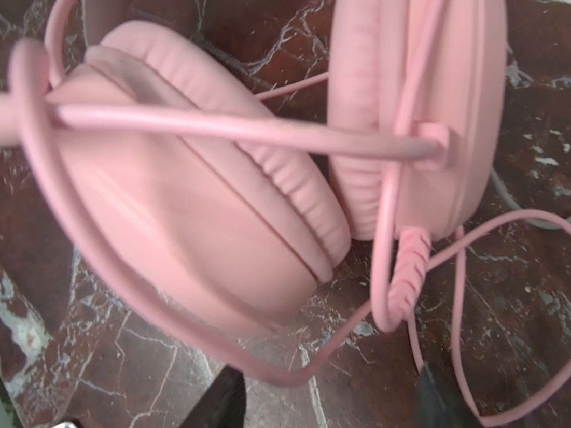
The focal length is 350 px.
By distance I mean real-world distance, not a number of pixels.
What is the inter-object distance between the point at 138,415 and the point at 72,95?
180 millimetres

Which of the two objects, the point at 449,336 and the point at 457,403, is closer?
the point at 457,403

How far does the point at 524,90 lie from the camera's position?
0.193 meters

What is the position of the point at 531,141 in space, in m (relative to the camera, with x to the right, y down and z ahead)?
(0.145, -0.040, 0.187)

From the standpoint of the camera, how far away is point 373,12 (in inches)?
3.58

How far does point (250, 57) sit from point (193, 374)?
18.3 cm

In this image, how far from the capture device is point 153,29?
90 mm

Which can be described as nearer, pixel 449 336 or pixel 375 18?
pixel 375 18

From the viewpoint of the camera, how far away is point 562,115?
0.186 metres

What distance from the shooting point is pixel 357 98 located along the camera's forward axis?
9.0 centimetres

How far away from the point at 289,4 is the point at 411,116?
19.2 cm

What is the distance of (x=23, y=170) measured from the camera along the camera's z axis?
0.818 feet

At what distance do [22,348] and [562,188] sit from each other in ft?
1.042

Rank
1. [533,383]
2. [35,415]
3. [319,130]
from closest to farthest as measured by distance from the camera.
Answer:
[319,130] → [533,383] → [35,415]

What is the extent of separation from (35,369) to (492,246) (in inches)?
10.33

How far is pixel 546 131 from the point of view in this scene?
7.33 inches

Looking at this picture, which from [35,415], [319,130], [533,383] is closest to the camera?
[319,130]

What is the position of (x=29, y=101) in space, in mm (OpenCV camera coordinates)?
(-47, -20, 70)

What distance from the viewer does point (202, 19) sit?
24.5 cm

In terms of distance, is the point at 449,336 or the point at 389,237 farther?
the point at 449,336

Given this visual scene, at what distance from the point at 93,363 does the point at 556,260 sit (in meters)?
0.259

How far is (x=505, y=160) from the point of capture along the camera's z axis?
18.8cm

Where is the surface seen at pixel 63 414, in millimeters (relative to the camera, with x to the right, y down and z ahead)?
(-117, 99, 215)
